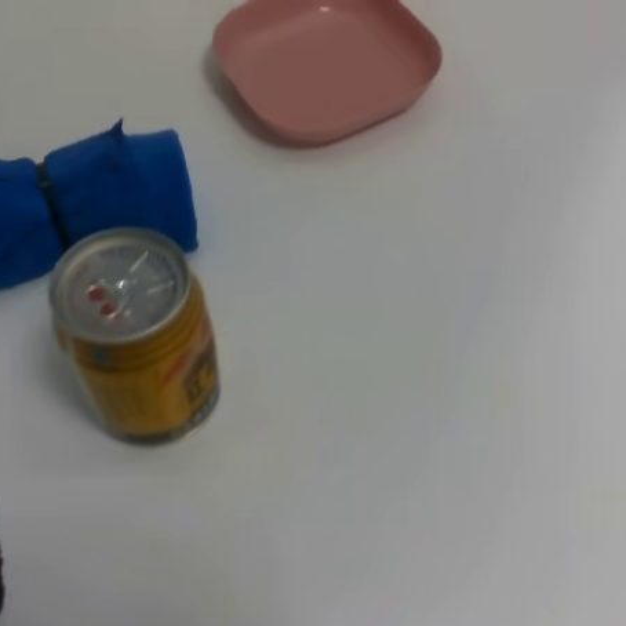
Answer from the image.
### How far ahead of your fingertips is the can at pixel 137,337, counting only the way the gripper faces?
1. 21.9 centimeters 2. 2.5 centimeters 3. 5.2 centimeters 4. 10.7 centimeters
1.

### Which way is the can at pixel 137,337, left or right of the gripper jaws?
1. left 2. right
1.

